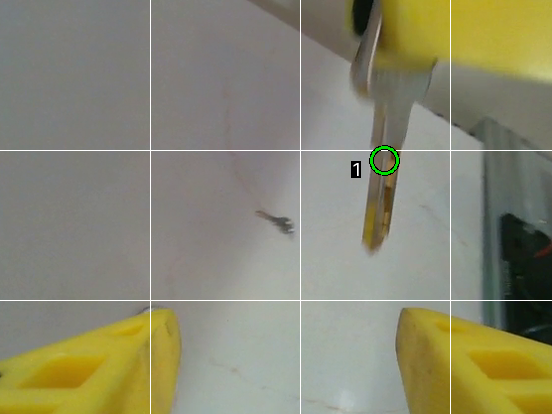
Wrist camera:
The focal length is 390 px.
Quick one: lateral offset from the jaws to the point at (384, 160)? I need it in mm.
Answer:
right: 18
